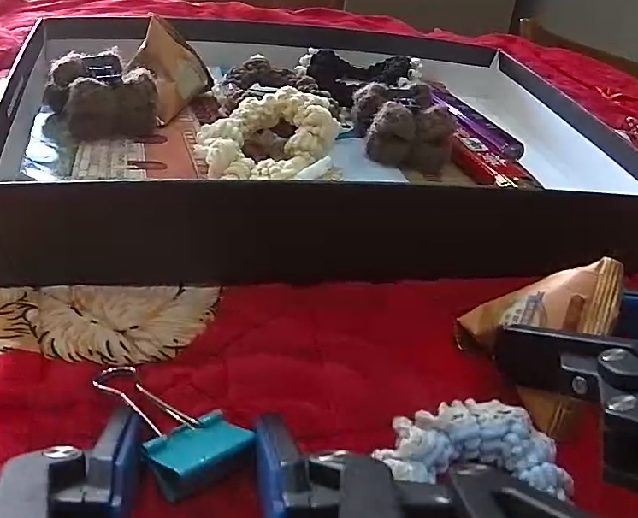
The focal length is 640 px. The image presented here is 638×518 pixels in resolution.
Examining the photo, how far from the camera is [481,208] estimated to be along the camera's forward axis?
0.236m

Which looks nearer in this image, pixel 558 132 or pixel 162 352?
pixel 162 352

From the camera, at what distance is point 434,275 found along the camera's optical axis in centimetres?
24.9

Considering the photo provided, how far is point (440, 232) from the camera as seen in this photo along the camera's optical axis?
237mm

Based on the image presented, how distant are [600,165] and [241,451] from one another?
29.0cm

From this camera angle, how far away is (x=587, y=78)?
23.23 inches

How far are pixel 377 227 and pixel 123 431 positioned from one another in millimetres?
132

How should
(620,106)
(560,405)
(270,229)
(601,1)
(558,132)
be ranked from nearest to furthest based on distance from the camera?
(560,405) < (270,229) < (558,132) < (620,106) < (601,1)

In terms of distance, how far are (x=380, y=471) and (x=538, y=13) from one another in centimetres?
166.7

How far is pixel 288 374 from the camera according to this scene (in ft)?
0.639

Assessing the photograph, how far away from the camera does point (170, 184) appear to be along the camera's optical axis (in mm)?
197

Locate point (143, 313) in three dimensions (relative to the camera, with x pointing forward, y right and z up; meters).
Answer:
(0.201, -0.057, -0.018)

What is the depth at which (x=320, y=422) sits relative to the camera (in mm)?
181

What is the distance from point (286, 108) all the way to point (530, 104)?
0.206 meters

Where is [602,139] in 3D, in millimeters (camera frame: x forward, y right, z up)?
(349, 171, 70)

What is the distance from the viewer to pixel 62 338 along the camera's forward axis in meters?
0.186

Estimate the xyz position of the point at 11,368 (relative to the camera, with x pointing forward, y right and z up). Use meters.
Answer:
(0.170, -0.090, -0.033)

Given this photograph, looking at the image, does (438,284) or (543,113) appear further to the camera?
(543,113)

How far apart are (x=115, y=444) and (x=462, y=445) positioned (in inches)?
3.68

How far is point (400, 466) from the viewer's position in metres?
0.153

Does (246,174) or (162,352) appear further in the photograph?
(246,174)

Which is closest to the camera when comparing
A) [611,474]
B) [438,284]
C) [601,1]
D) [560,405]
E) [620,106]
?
[611,474]

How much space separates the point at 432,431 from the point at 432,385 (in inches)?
1.52
